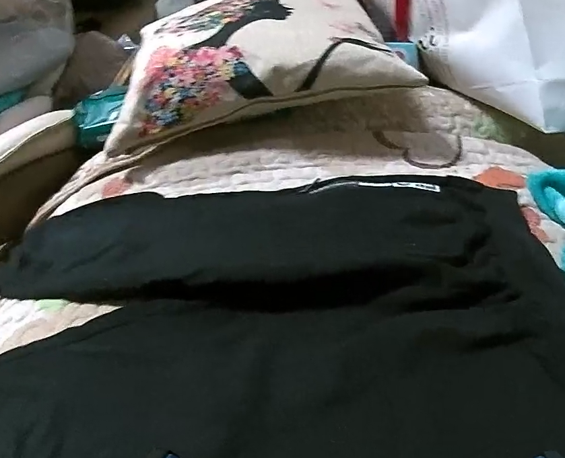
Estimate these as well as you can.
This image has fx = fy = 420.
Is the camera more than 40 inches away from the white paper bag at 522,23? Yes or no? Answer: No
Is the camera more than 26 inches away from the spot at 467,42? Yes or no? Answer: No
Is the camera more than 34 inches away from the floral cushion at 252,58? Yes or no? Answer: No
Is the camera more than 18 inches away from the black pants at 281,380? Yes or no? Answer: No
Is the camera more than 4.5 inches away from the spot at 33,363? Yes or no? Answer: Yes
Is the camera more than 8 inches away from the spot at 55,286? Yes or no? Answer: Yes
